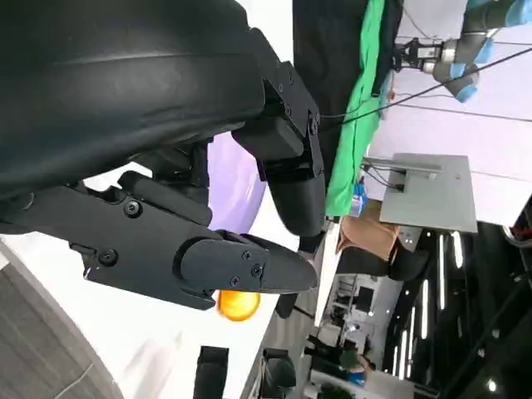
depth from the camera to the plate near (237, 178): approx. 44 cm
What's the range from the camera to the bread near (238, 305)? approx. 45 cm
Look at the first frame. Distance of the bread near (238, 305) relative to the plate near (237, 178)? approx. 17 cm
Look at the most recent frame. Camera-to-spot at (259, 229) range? approx. 58 cm
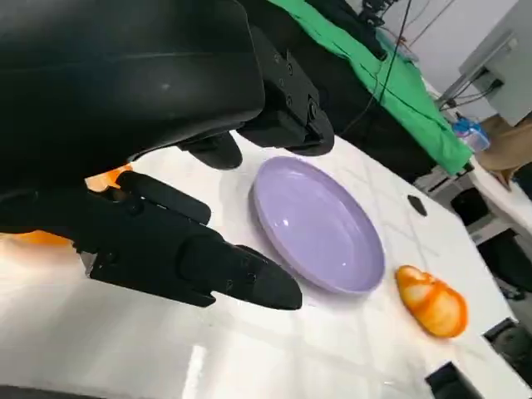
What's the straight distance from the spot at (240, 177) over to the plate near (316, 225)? approx. 11 cm
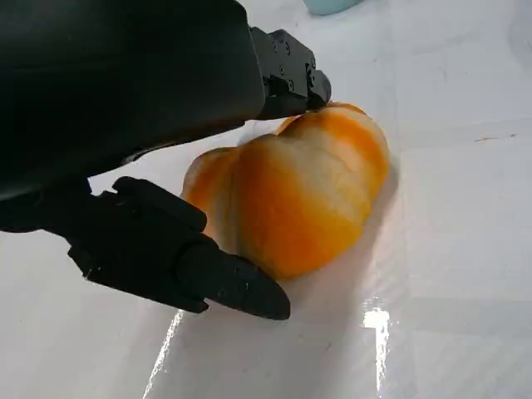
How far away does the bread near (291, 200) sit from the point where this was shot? approx. 13 cm
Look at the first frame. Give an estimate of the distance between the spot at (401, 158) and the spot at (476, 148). approx. 84 cm
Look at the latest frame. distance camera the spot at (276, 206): approx. 13 cm
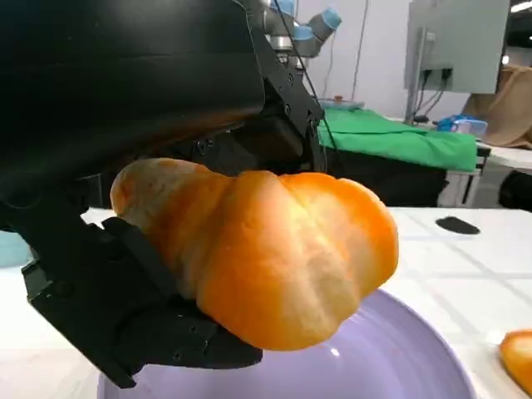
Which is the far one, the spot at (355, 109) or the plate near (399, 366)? the spot at (355, 109)
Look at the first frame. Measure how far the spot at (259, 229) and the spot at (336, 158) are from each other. approx. 42 cm
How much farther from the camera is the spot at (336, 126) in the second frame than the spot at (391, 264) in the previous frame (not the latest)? 72 cm
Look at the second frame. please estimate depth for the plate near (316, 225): approx. 42 cm
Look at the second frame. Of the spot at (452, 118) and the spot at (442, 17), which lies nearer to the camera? the spot at (452, 118)
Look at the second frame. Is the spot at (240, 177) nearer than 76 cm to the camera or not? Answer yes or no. yes
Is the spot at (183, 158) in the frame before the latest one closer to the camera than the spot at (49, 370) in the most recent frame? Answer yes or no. no
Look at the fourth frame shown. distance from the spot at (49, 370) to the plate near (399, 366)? approx. 21 cm
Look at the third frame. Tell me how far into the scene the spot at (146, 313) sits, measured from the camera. approx. 18 cm
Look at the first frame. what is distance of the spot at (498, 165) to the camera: approx. 208 cm
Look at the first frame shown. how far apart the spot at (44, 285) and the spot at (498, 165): approx. 248 cm
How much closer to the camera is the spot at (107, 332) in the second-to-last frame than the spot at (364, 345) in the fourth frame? 4 cm
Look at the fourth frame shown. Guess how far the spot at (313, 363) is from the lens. approx. 21 cm
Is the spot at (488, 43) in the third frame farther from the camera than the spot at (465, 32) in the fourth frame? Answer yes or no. no
